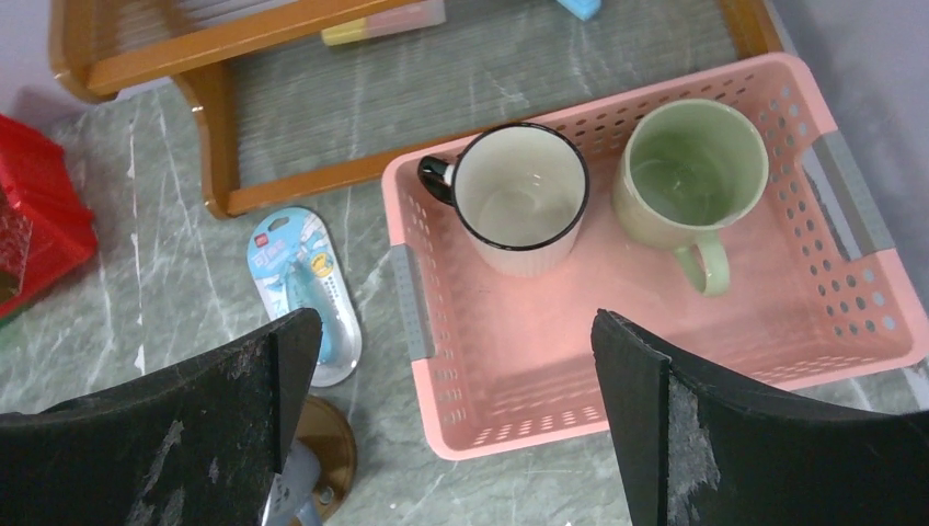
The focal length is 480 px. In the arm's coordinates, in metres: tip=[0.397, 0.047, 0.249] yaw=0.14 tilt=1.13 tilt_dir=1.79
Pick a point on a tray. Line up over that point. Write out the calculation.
Tray: pixel (814, 322)
Where the gripper would land: (515, 360)
Offset right in the picture: about 0.220 m
Offset up in the picture: about 0.025 m
Picture right, in the arm's axes = (cos(yaw), sin(yaw)) = (cos(0.14), sin(0.14)) = (0.990, 0.140)
Picture up, in the arm's axes = (-sin(yaw), cos(yaw)) = (-0.140, 0.990)
Move = offset right * picture right + offset up * picture up = 0.220 * (0.990, 0.140) + 0.025 * (-0.140, 0.990) = (0.214, 0.056) m
Goal = tip + move = (0.397, 0.047) + (0.214, 0.056) = (0.611, 0.103) m
Distance to move = sqrt(0.214^2 + 0.056^2) = 0.221 m
Lined up before the move (within 0.02 m)? 0.221 >= 0.02, so no
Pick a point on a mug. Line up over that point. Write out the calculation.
Mug: pixel (691, 174)
Where the gripper would land: (515, 360)
Offset right in the picture: about 0.142 m
Offset up in the picture: about 0.140 m
Picture right, in the arm's axes = (cos(yaw), sin(yaw)) = (cos(0.14), sin(0.14)) = (0.990, 0.140)
Picture up, in the arm's axes = (-sin(yaw), cos(yaw)) = (-0.140, 0.990)
Move = offset right * picture right + offset up * picture up = 0.142 * (0.990, 0.140) + 0.140 * (-0.140, 0.990) = (0.121, 0.158) m
Goal = tip + move = (0.397, 0.047) + (0.121, 0.158) = (0.518, 0.205) m
Distance to move = sqrt(0.121^2 + 0.158^2) = 0.199 m
Lined up before the move (within 0.02 m)? 0.199 >= 0.02, so no
